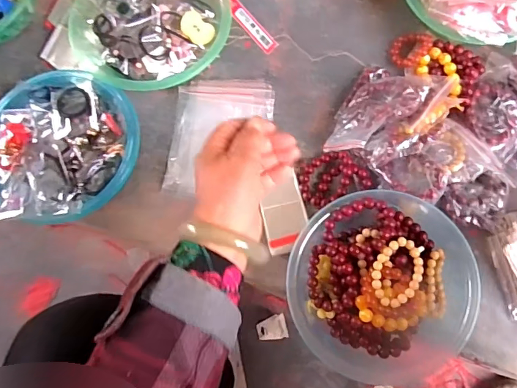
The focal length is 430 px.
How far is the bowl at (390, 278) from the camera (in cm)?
56.2
